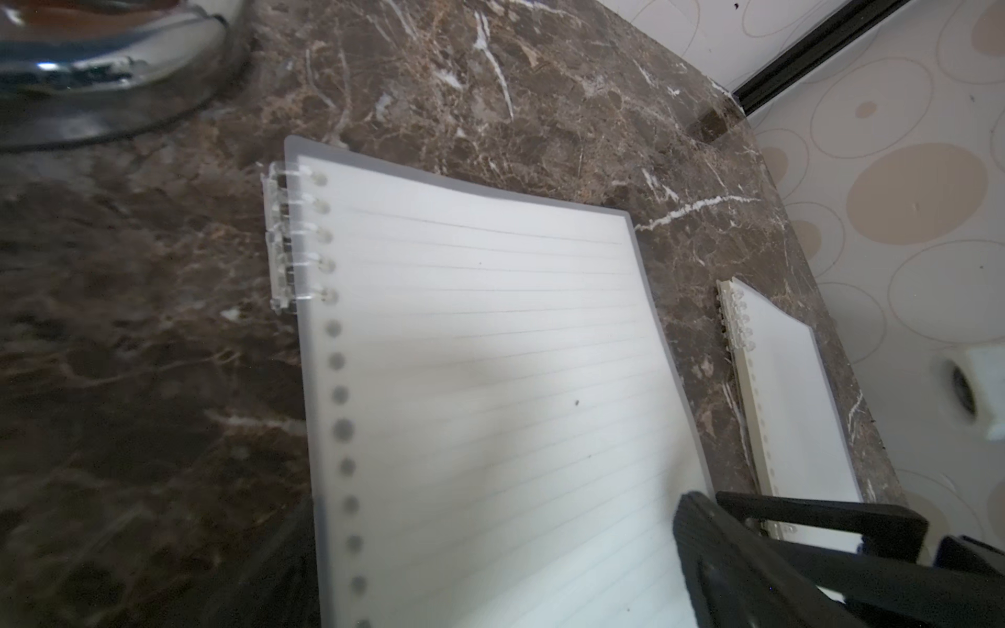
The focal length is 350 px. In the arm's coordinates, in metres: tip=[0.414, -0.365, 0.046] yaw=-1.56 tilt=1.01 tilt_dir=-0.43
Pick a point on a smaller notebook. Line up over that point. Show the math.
Smaller notebook: pixel (789, 391)
Going straight down, the gripper lands at: (451, 505)
Error right in the picture: about 0.275 m
Error up in the picture: about 0.062 m
Picture right, in the arm's axes = (cos(yaw), sin(yaw)) = (cos(-1.56), sin(-1.56)) = (0.011, -1.000)
Picture up, in the arm's axes = (-sin(yaw), cos(yaw)) = (1.000, 0.011)
Move = error right * picture right + error up * picture up = 0.275 * (0.011, -1.000) + 0.062 * (1.000, 0.011) = (0.065, -0.274) m
Target = tip + move = (0.414, -0.365) + (0.065, -0.274) = (0.479, -0.639) m
Distance to move = sqrt(0.065^2 + (-0.274)^2) = 0.282 m
Lined up before the move (within 0.02 m)? 0.282 >= 0.02, so no
